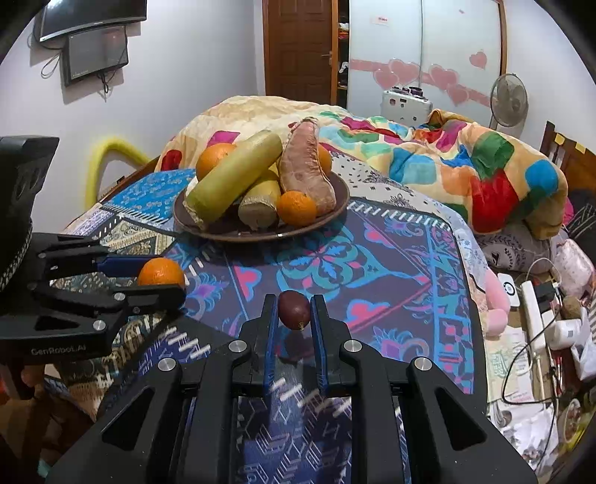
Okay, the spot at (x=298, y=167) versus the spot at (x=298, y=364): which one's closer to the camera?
The spot at (x=298, y=364).

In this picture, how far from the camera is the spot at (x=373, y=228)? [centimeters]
22.0 cm.

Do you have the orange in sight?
Yep.

